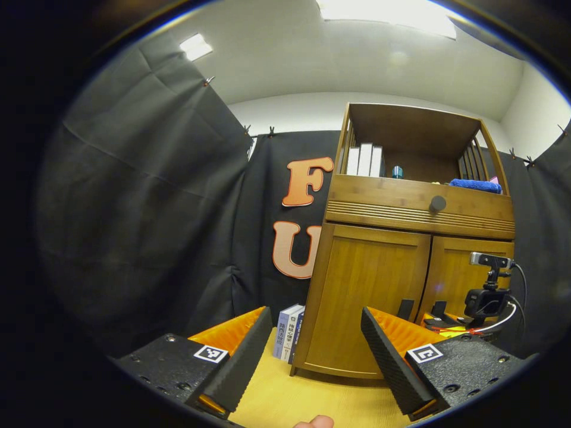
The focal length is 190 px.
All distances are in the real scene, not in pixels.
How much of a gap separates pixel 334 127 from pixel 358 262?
1.054 meters

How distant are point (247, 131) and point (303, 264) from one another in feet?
3.530

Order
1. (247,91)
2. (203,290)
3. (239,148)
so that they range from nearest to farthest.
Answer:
(203,290), (239,148), (247,91)

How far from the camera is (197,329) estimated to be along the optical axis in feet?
2.568

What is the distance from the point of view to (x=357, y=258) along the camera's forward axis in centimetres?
42.1

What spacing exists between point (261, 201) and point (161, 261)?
2.251 ft

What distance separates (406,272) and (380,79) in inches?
98.49

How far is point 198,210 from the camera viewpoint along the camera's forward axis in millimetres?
916

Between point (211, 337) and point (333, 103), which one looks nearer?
point (211, 337)

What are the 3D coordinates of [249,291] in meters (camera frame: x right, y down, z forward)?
(-0.232, 0.521, 1.048)

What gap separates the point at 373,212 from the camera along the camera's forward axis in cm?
43.6

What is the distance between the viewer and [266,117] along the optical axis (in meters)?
2.314

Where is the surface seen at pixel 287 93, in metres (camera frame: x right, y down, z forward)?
(-0.063, -2.012, 2.285)

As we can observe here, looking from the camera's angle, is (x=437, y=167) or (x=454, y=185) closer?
(x=454, y=185)

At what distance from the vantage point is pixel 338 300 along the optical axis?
408 mm

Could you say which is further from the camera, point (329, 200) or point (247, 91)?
point (247, 91)

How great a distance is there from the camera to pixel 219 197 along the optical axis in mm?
1048

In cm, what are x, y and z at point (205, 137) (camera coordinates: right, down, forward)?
(-44.9, -46.0, 89.5)

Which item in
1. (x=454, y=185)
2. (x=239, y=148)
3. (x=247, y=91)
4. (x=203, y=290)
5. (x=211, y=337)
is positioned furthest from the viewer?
(x=247, y=91)

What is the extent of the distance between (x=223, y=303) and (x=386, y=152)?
1305 millimetres

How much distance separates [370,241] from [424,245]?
0.136 metres

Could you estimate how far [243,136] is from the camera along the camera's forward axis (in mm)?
1223

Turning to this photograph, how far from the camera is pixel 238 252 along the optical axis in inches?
42.47
